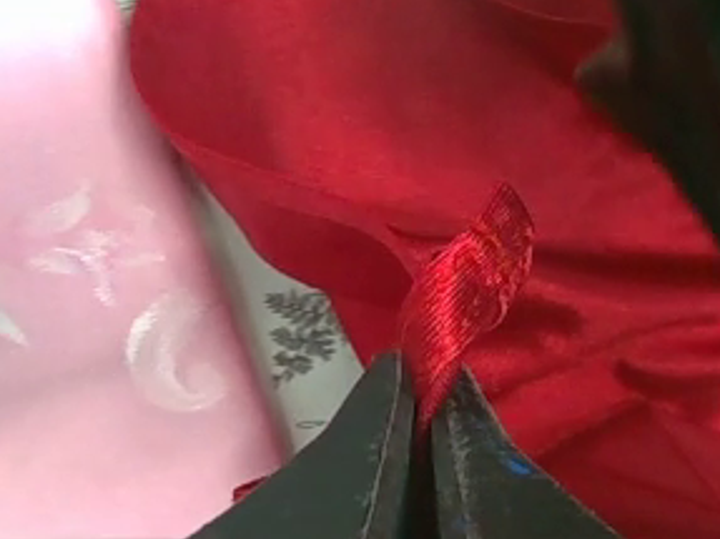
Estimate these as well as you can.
| camera depth of the spot at x=600, y=374 | 26.0 centimeters. |
| camera depth of the spot at x=377, y=239 | 22.0 centimeters. |
| camera depth of the spot at x=324, y=16 | 22.5 centimeters. |
| camera depth of the spot at x=666, y=3 | 10.9 centimeters. |
| camera depth of the spot at x=274, y=272 | 23.1 centimeters. |
| camera depth of the spot at x=264, y=402 | 23.1 centimeters. |
